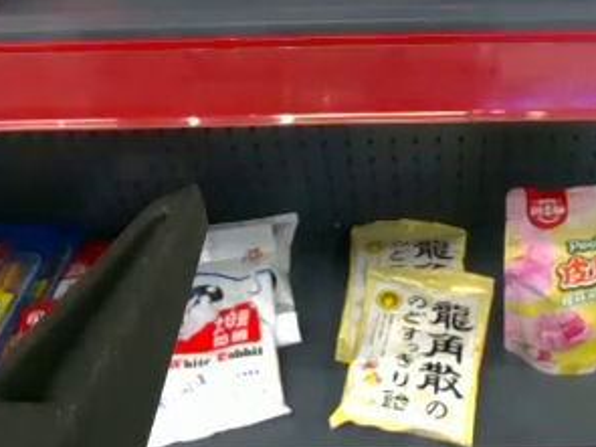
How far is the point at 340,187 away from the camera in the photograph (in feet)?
2.53

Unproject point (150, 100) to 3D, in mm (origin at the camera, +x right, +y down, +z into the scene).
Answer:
(-66, -57, 328)

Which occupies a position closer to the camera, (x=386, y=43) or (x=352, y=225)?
(x=386, y=43)

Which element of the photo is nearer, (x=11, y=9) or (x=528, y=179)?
(x=11, y=9)

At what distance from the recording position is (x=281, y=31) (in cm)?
30.9

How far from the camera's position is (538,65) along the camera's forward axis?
292 millimetres

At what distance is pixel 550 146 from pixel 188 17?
50.0cm

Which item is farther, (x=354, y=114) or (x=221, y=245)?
(x=221, y=245)

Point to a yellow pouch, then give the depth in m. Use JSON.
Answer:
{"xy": [417, 354], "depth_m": 0.638}

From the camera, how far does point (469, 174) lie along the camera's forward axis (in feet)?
2.43

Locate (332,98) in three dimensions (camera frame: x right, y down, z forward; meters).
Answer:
(0.018, -0.058, 0.312)

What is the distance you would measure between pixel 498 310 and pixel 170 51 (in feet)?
1.60

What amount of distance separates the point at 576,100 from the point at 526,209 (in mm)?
246

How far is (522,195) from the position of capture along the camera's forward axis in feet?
1.75

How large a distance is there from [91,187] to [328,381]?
0.36 meters

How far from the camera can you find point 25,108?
0.34 m

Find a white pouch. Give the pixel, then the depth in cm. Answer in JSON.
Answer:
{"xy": [221, 344], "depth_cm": 66.9}

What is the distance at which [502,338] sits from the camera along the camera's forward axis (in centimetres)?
66.0

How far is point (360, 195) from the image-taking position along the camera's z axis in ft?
2.55
